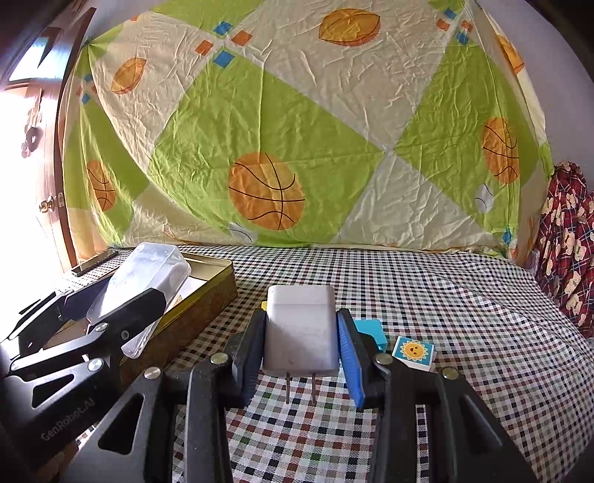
Point 382,305 is it farther from camera than point 283,181?
Nope

In the actual world, point 281,326 is how far from point 382,305? Use a full sentence.
Measured point to point, point 281,326 and point 382,305 are 22.3cm apart.

From this vantage point, how far off is point 187,330? Use a full sentence.
The distance between the lens and point 187,330 is 22.6cm.

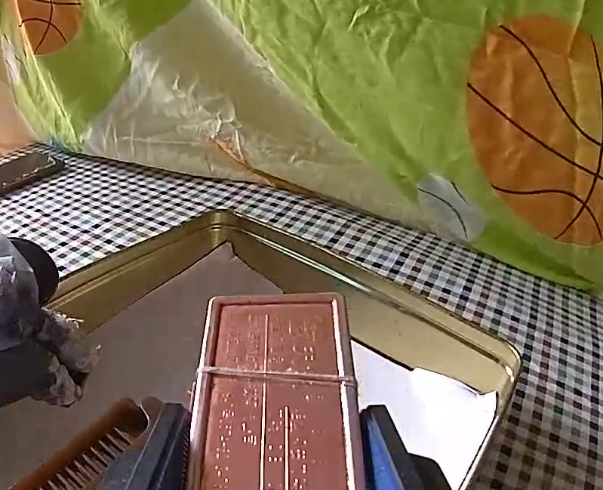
Point 515,206 is it farther from camera than point 306,368?
Yep

In the actual world, point 481,351 is how far from point 111,365? Use a full sentence.
Measured point to point, point 481,351 and point 111,365 are 18.5cm apart.

From this vantage point, how far off is point 275,57? Use a full sentence.
The distance between the lens and point 275,57 is 36.3cm.

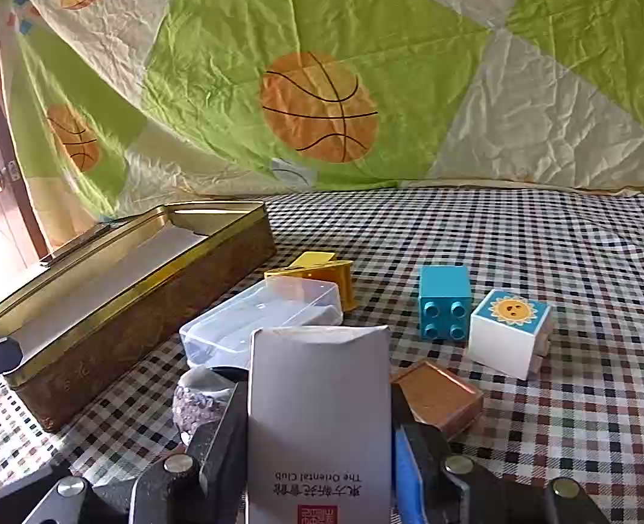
Point 587,446 is it farther from camera than point 9,380?
Nope

In the actual world, point 400,20 is how far from point 587,446? Use a full sentence.
Measured point to point, point 400,20 and point 587,446 are 45.0cm apart.

From this vantage point, how far off is point 224,269? Use a full sentence.
The distance between the lens and point 224,269 is 31.9cm.

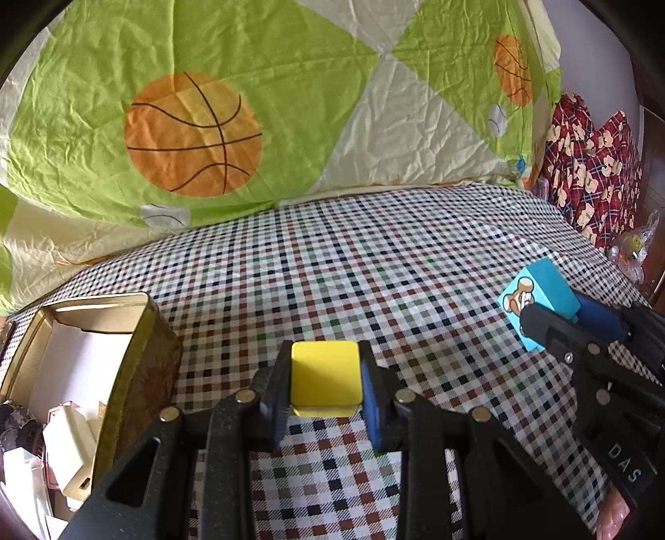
Point 244,352 is it farther from camera than point 351,220?
Nope

In the actual world, point 244,472 is how far from point 446,107? Use a full sentence.
Measured point to point, point 244,472 and point 446,107 are 43.3cm apart.

From this vantage point, how far off is point 474,398? Use a full sentence.
The distance between the lens and point 474,398 is 12.9cm.

